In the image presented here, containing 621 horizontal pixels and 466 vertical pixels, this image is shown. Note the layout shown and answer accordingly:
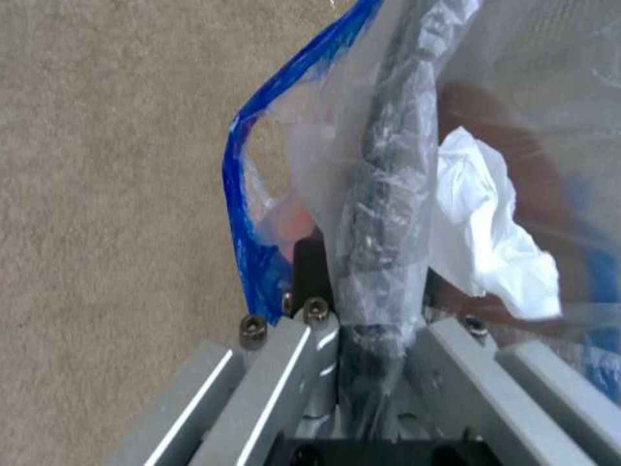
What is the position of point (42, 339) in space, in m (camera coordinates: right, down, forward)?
(-0.288, 0.086, 0.336)

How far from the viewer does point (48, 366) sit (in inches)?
13.20

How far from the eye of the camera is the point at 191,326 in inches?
14.60

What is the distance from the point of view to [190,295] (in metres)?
0.375

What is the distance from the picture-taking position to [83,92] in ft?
1.213

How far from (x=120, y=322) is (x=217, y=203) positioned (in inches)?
5.85

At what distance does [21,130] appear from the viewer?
1.151 ft

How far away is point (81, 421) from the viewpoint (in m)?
0.337

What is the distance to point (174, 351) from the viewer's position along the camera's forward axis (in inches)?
14.35

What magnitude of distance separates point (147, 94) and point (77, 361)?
24.4cm

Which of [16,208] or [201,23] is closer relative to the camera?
[16,208]

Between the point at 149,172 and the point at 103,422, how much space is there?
0.709 ft

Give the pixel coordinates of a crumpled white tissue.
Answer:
(485, 239)

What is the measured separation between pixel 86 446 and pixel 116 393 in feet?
0.158

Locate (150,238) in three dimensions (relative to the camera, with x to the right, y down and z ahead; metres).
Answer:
(-0.188, 0.005, 0.371)

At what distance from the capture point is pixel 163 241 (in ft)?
1.227
